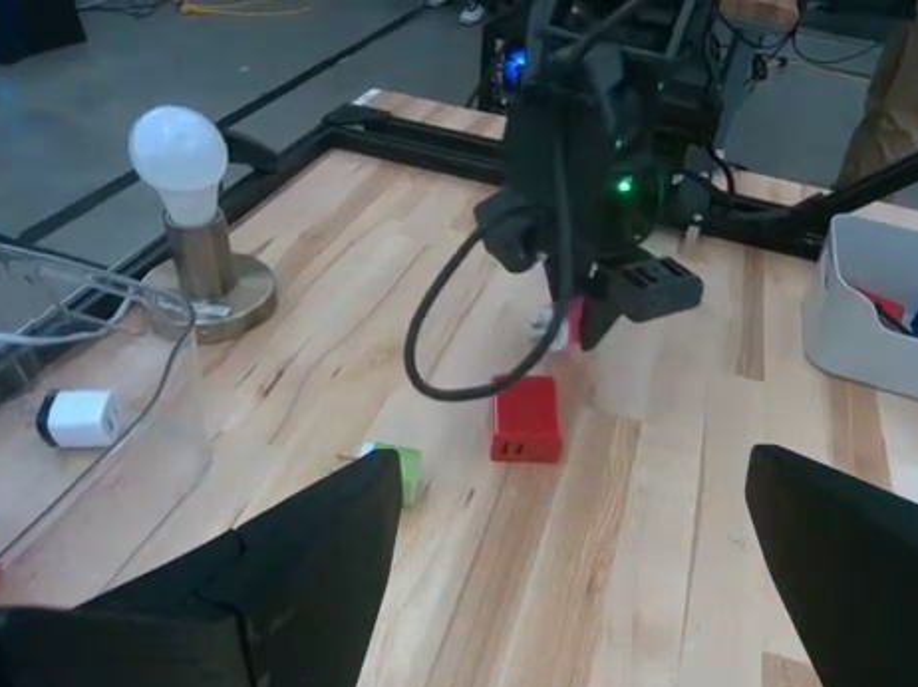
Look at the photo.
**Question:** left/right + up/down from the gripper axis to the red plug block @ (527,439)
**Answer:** left by 1.0 cm / down by 13.5 cm

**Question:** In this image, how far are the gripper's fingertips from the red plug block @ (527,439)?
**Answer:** approx. 31.5 cm

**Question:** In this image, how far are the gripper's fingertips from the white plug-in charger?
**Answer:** approx. 38.3 cm

